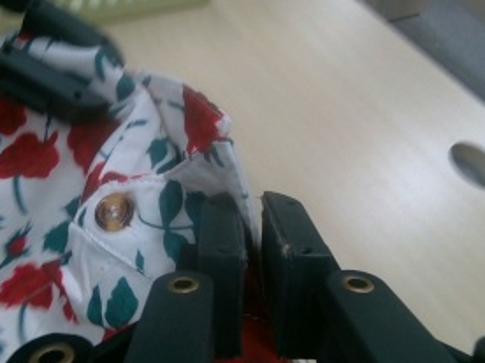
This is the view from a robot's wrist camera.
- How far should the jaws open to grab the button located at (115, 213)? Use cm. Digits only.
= 1.4
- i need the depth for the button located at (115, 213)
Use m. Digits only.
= 0.131
